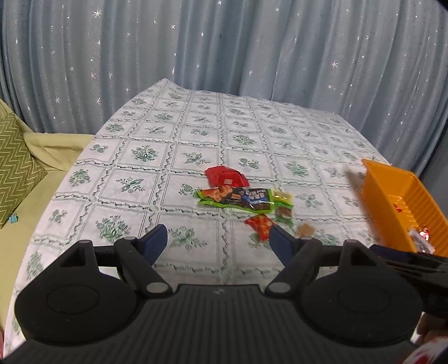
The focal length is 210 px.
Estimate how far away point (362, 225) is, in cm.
30.0
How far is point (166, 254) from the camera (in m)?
0.232
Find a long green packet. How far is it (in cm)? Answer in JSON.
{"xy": [237, 197], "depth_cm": 29.8}
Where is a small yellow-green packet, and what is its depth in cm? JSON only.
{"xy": [283, 202], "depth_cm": 31.2}
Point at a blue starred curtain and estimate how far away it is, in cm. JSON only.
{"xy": [224, 42], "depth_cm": 68.3}
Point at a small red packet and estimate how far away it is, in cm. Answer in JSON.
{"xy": [261, 224], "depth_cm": 27.4}
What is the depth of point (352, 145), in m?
0.545
